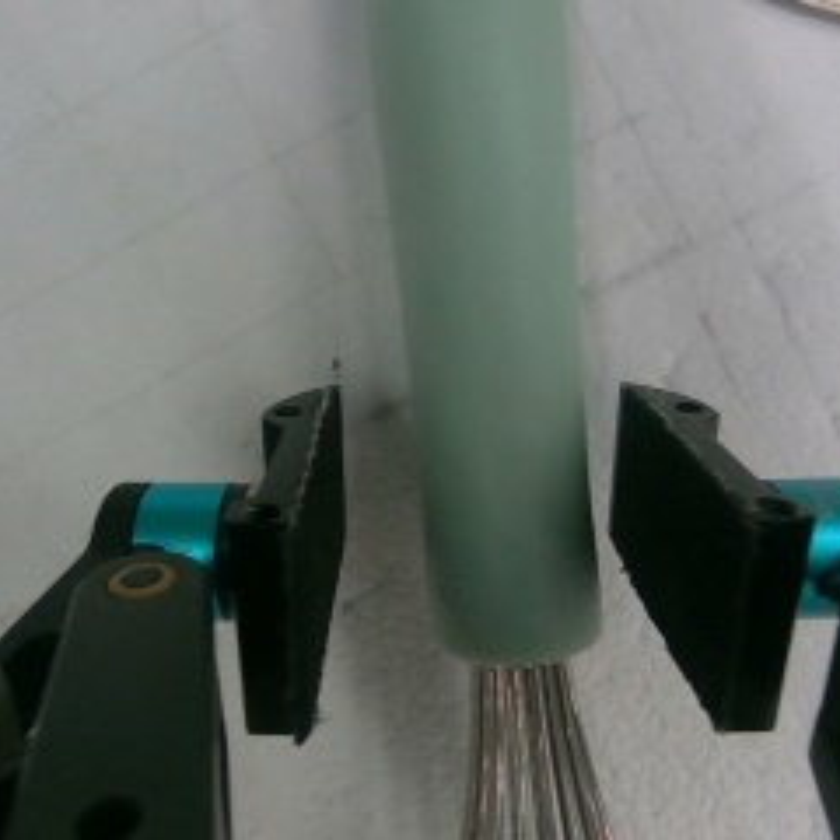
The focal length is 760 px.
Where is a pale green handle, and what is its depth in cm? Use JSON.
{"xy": [470, 54], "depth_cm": 8.6}
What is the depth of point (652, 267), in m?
0.11
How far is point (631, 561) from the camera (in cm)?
9.2
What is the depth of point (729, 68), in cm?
10.9
